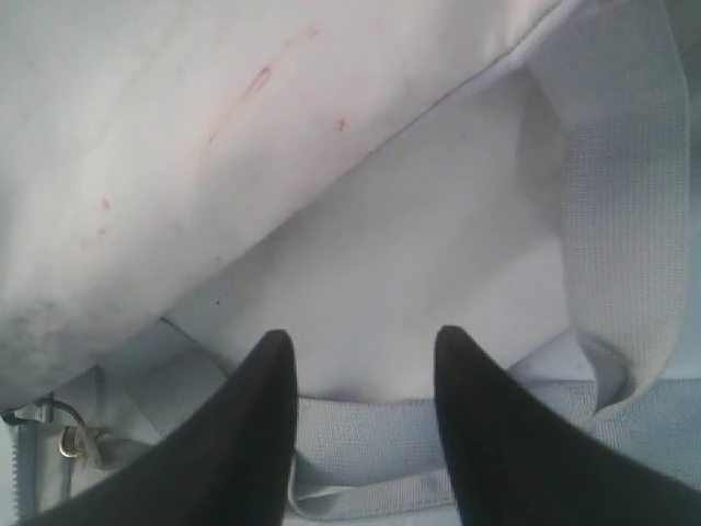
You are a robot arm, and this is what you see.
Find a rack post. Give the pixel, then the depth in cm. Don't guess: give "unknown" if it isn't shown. unknown
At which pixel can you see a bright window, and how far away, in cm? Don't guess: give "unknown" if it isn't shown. unknown
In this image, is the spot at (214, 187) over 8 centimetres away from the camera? yep
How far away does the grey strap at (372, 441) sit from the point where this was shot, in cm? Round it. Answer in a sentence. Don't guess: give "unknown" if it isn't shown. The estimated depth of the grey strap at (372, 441) from the camera is 24 centimetres.
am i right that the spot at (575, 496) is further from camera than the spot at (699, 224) nope
